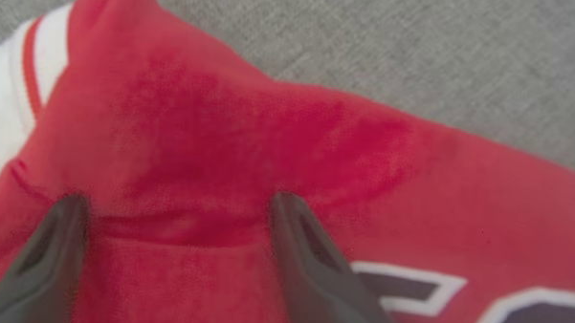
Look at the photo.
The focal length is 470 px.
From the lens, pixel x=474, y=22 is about 122 mm away.
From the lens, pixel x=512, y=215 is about 102 mm away.
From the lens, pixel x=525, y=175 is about 105 mm away.
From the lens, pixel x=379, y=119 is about 104 mm away.
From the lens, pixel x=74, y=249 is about 84 mm away.
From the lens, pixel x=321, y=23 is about 114 mm away.
